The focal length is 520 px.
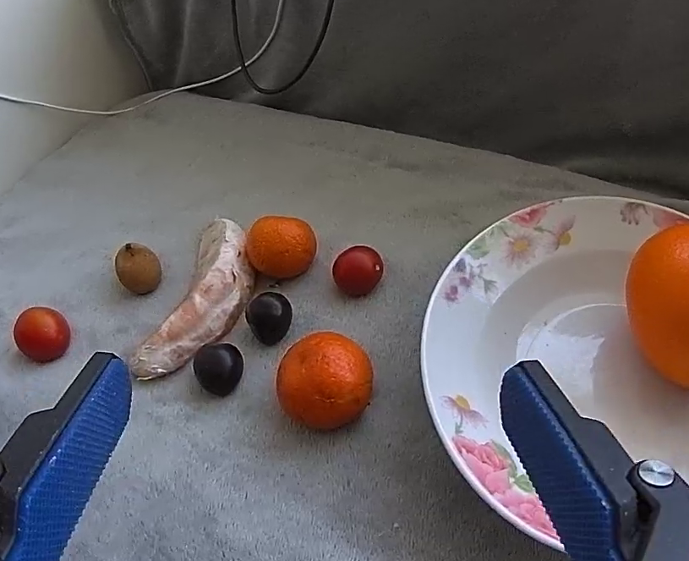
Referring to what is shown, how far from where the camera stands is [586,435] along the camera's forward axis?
0.271 feet

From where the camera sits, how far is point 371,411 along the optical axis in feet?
0.723

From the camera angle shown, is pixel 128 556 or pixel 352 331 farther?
pixel 352 331

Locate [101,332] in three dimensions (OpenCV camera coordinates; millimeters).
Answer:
(-135, 32, 270)

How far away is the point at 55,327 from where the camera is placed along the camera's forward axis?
25.5 cm

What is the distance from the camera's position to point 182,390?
241 mm

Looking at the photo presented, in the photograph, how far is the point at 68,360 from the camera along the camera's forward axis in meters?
0.258

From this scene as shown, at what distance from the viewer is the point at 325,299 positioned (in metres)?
0.269

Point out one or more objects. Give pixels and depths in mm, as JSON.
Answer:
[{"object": "flowered plate", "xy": [486, 281], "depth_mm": 232}, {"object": "brown fruit", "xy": [139, 268], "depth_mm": 279}, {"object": "grey padded backrest", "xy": [562, 10], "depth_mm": 259}, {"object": "cherry tomato", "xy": [357, 270], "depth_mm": 258}, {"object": "peeled citrus segment", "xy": [199, 315], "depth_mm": 250}]

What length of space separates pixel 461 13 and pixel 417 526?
0.942ft

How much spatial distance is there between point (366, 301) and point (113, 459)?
0.478ft

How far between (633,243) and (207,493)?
0.231 m

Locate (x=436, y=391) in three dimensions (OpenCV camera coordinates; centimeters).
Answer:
(3.4, 4.1, 18.9)

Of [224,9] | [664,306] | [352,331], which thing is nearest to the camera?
[664,306]

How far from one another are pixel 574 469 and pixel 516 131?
0.304 metres

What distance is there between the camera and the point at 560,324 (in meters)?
0.230

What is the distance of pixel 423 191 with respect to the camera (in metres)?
0.313

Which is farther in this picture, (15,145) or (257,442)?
(15,145)
